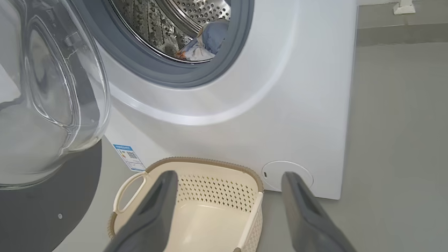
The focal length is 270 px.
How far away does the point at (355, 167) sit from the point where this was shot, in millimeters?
577 mm
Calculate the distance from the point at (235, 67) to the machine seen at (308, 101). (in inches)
4.9 in
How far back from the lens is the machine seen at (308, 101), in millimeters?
390 mm
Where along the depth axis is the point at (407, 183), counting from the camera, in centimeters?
51.5 cm
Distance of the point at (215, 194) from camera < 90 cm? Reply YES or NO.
YES
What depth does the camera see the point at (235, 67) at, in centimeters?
42.1 cm
